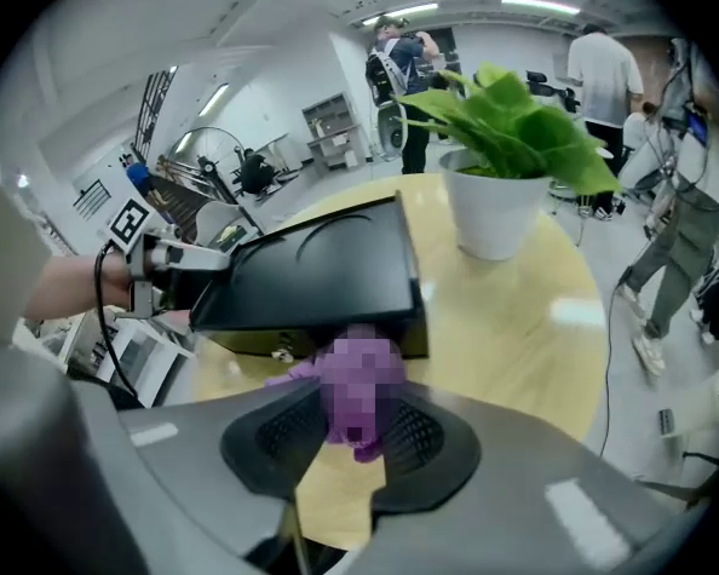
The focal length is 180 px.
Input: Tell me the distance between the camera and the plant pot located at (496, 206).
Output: Roughly 124 millimeters.
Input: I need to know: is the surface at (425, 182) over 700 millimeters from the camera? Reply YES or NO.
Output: NO.
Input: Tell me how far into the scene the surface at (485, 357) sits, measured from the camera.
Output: Roughly 131 millimeters.
